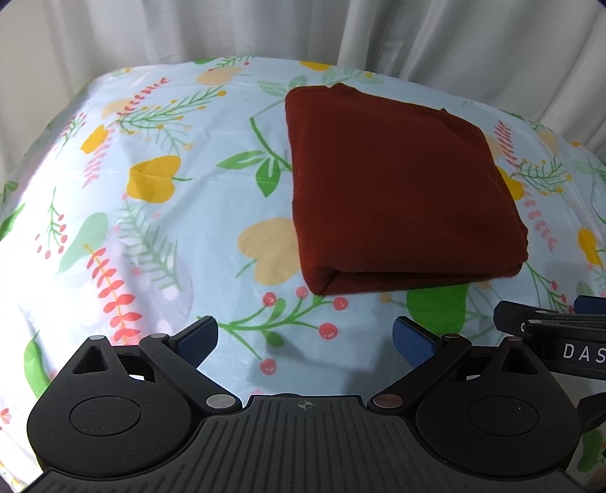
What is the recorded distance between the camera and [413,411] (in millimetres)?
60

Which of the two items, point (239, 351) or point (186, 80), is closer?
point (239, 351)

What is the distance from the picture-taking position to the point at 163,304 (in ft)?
0.726

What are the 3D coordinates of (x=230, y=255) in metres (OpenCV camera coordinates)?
(-0.062, 0.005, 0.240)

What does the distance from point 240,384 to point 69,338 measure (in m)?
0.188

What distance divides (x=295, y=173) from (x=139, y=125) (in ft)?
0.895

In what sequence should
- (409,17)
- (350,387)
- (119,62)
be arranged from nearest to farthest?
(350,387) < (409,17) < (119,62)

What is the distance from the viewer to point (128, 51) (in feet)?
1.299

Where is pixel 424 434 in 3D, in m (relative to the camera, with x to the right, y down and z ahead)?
(0.026, 0.039, 0.047)

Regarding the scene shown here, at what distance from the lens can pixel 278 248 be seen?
9.56 inches

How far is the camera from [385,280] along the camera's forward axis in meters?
0.212

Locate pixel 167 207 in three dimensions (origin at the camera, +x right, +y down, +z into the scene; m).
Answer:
(-0.139, -0.044, 0.265)

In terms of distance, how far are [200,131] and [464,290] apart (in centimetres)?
34.4

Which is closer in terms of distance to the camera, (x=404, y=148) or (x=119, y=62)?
(x=404, y=148)

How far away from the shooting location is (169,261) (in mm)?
239

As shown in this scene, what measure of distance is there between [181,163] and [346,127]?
187 millimetres

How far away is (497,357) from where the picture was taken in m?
0.069

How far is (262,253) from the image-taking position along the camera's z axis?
0.240 metres

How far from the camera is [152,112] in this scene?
0.345m

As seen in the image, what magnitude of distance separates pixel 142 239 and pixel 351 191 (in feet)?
0.667

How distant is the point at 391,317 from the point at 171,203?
0.774 feet

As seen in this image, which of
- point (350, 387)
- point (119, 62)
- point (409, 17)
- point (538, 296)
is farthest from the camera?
point (119, 62)
